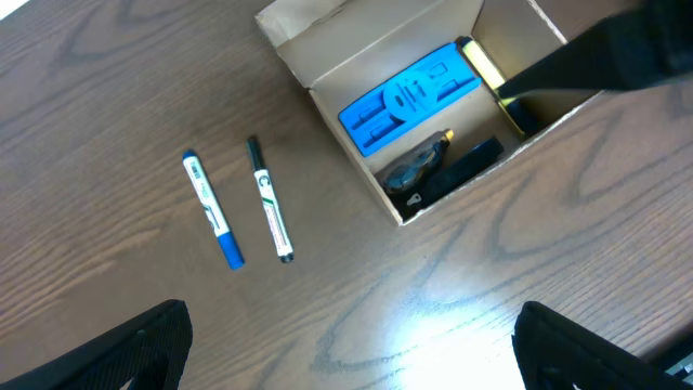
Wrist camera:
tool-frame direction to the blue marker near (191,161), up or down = down
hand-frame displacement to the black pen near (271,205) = left 81 mm / down 98 mm / forward 253 mm
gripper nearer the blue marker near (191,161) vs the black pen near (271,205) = the black pen
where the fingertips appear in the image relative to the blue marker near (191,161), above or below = below
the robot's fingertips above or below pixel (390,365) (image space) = above
